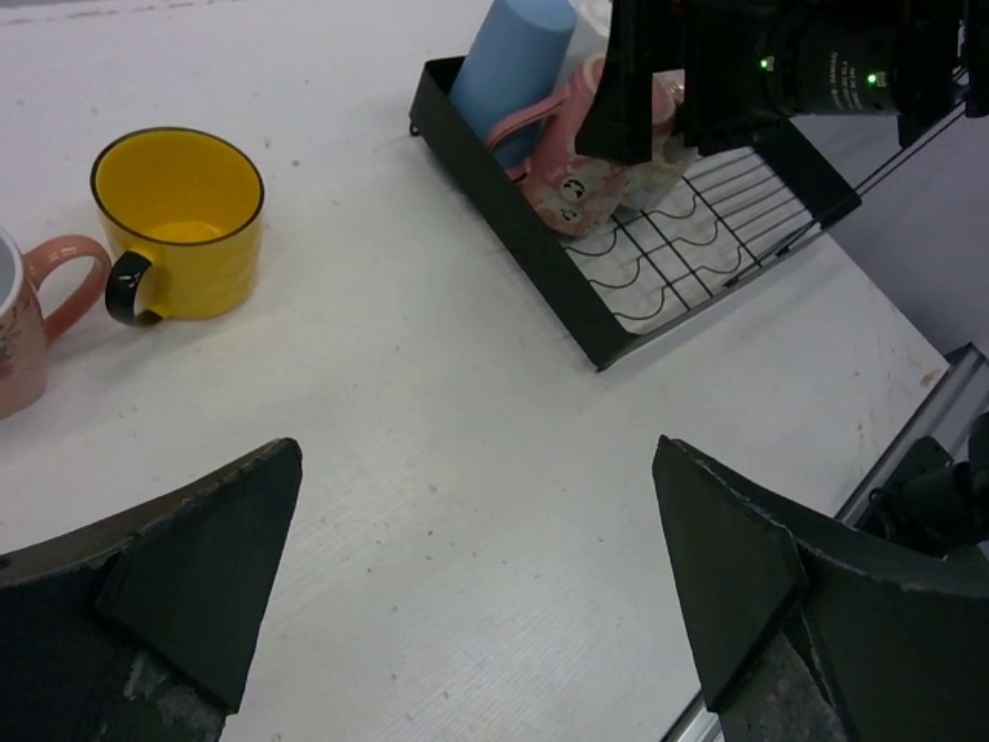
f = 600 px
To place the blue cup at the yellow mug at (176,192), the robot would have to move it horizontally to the left in the image.
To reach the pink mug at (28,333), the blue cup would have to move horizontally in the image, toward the left.
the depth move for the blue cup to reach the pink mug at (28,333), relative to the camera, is closer
